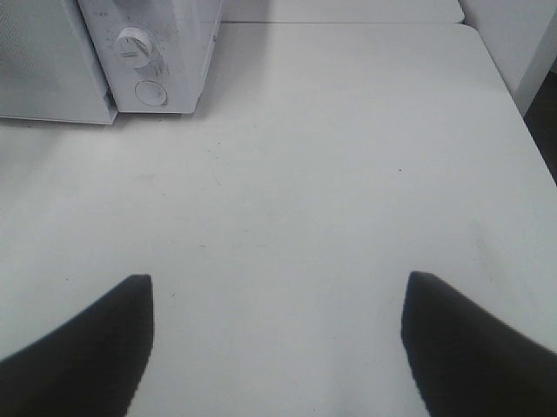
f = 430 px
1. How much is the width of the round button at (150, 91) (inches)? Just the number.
1.4
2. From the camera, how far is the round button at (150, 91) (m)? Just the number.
0.500
